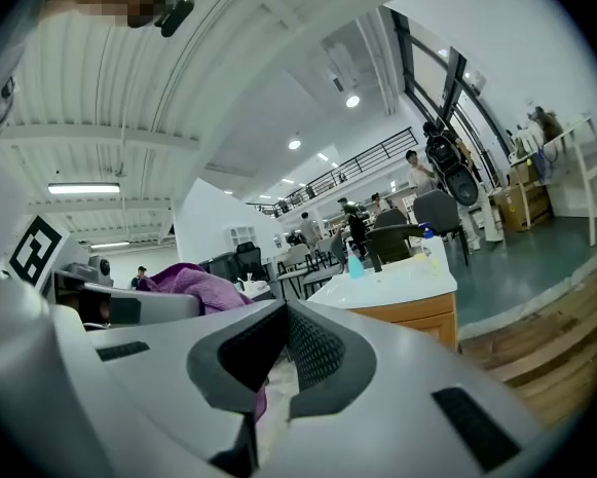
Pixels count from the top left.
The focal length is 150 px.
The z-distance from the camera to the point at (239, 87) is 107 cm.
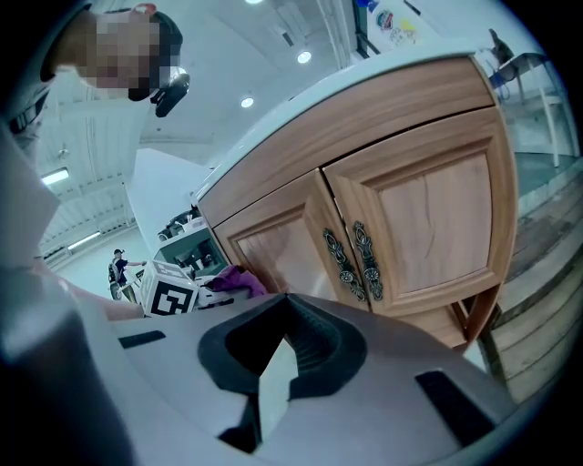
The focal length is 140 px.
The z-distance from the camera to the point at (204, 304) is 18 cm.
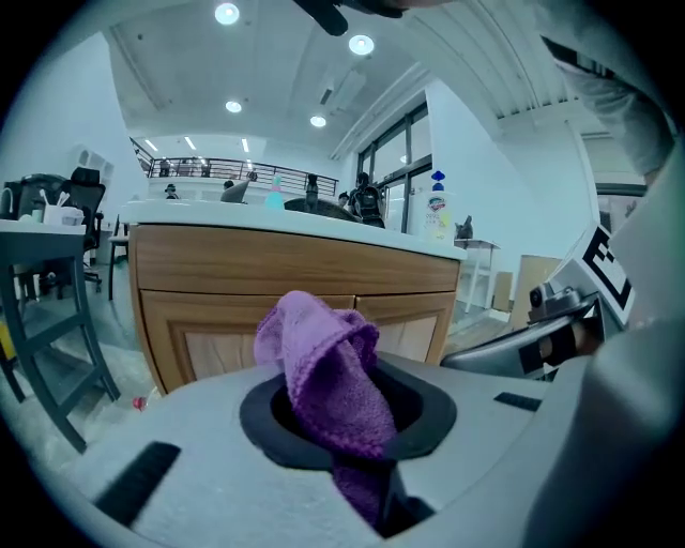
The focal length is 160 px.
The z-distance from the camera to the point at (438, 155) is 234 cm.
